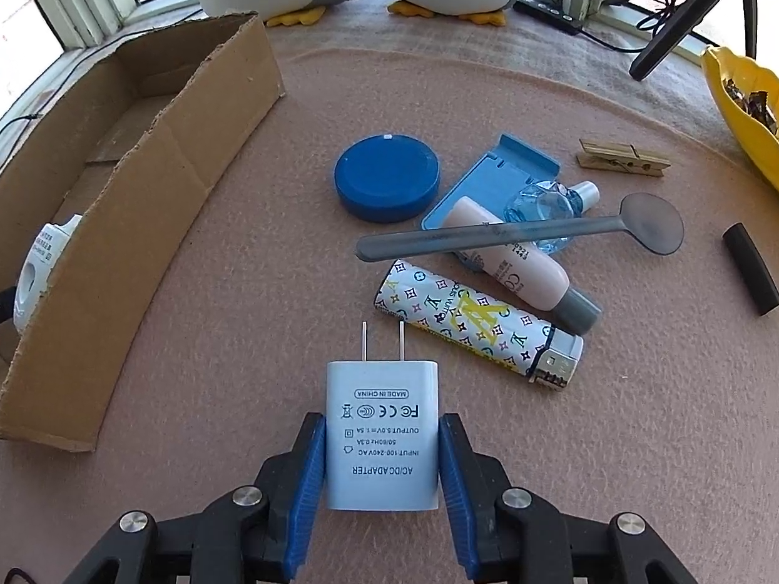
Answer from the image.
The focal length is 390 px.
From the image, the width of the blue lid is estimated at 4.9 cm.
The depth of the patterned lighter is 13.8 cm.
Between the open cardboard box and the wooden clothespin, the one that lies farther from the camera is the wooden clothespin.
